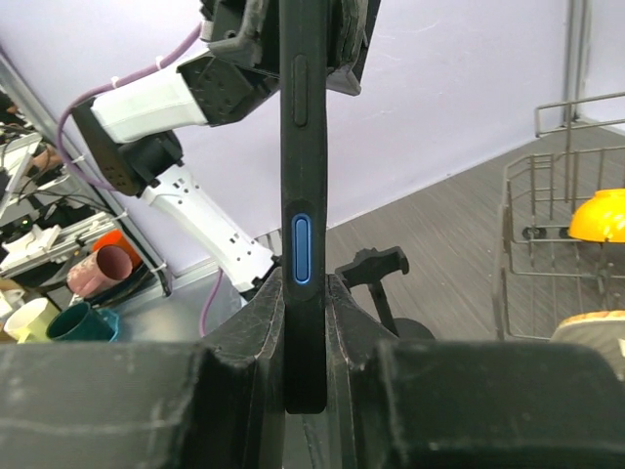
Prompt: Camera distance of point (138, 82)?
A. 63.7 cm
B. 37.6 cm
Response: B

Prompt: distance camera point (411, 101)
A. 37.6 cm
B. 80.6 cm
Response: B

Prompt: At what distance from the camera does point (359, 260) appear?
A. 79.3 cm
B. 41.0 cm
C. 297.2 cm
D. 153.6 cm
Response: B

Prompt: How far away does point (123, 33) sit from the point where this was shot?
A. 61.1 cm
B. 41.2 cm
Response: A

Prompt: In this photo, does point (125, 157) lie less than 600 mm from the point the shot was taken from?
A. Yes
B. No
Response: A

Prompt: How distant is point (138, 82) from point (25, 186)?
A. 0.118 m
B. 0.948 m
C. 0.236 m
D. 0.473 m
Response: D

